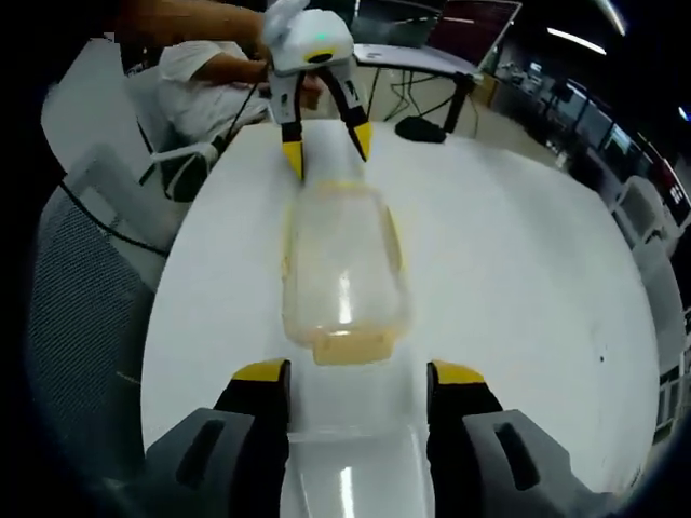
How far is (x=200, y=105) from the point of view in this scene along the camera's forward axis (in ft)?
1.545

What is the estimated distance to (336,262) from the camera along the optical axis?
21.6cm

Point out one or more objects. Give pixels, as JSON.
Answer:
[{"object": "clear lid", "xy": [351, 475]}]

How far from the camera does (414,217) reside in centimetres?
25.8

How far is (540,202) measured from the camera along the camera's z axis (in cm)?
32.5

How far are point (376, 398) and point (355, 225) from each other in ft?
0.563

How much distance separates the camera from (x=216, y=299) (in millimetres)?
187

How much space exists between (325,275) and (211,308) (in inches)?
4.54

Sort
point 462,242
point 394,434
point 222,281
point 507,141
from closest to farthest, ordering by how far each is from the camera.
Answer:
1. point 394,434
2. point 222,281
3. point 462,242
4. point 507,141

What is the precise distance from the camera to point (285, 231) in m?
0.233

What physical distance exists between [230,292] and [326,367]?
4.40 inches

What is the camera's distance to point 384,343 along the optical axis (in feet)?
0.583

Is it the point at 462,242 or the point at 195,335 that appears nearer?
the point at 195,335

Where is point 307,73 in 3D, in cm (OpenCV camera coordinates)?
(-5.1, -20.6, 18.2)

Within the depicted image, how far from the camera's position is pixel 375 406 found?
15.1 cm

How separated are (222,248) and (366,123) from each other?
20.4 cm

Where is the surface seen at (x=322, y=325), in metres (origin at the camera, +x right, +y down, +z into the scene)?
(-0.026, 0.052, 0.183)

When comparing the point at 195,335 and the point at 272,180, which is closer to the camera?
the point at 195,335
